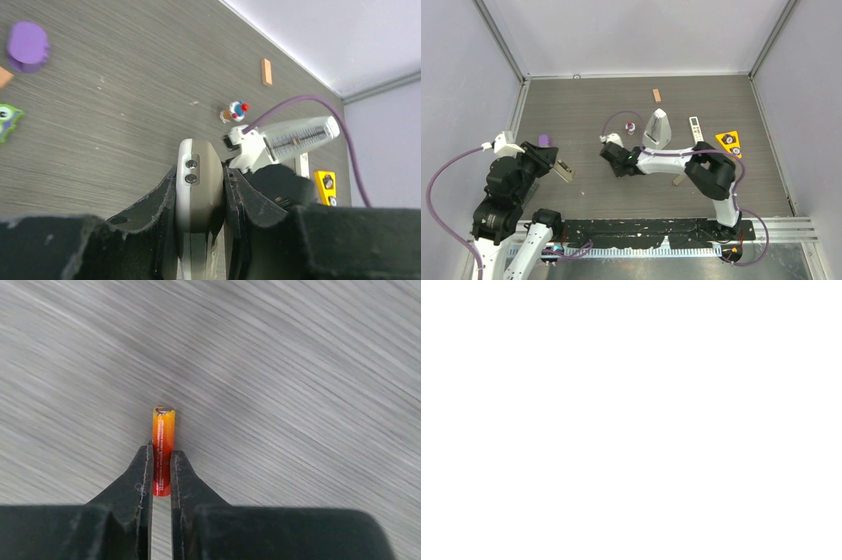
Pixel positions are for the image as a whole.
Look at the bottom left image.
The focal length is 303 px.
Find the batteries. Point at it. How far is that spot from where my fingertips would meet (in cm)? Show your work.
Where the fingertips would meet: at (162, 456), depth ≈ 14.9 cm
Batteries: at (162, 437), depth ≈ 14.0 cm
Forward = object depth − fingertip depth = 14.0 − 14.9 = -0.9 cm
Right of the fingertips ≈ 0.0 cm
Down from the fingertips ≈ -1.0 cm
Distance = √(forward² + right² + down²) = √((-0.9)² + 0.0² + (-1.0)²) = 1.3 cm
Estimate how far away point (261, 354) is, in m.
0.138
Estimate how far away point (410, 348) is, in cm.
13.5
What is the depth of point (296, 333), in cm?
13.5
